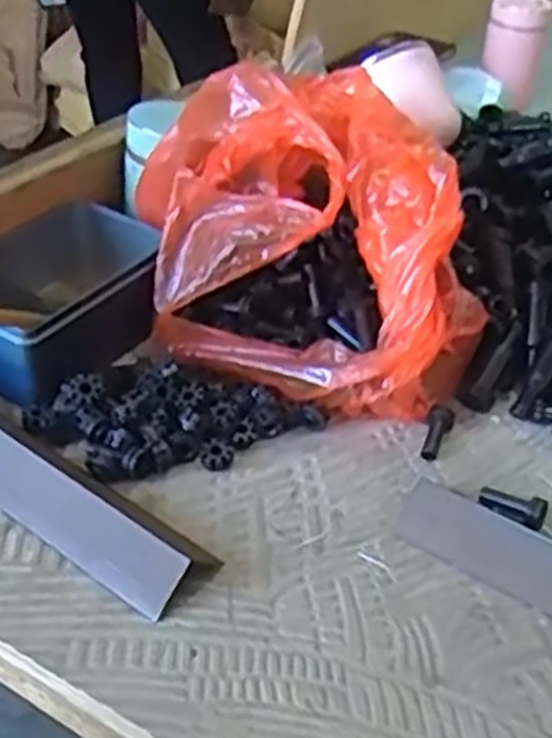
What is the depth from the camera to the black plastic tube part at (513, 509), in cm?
52.4
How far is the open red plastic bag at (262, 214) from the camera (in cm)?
60.7
